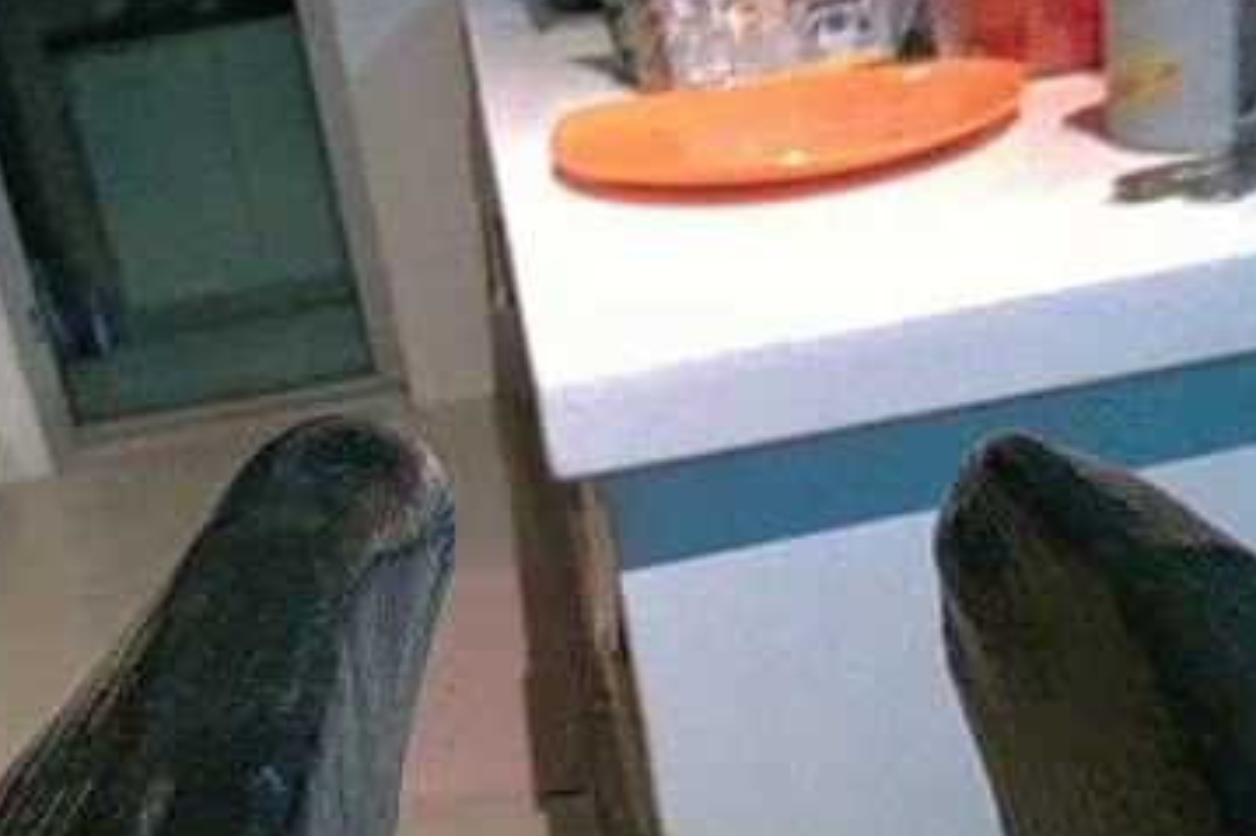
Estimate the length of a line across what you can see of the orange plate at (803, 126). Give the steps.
Actual span ≈ 21.3 cm
Opposite edges: (554, 162), (1018, 95)
Span in the image = √((1018 - 554)² + (162 - 95)²) = 469 px
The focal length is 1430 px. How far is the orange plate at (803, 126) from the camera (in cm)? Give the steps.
Distance from the camera = focal length · actual span / span in the image = 1430 · 21.3 / 469 = 64.9 cm
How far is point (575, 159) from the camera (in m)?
0.67
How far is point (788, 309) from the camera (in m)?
0.46
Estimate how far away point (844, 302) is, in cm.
45.6
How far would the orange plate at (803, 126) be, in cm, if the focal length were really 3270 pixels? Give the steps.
Distance from the camera = focal length · actual span / span in the image = 3270 · 21.3 / 469 = 148.5 cm
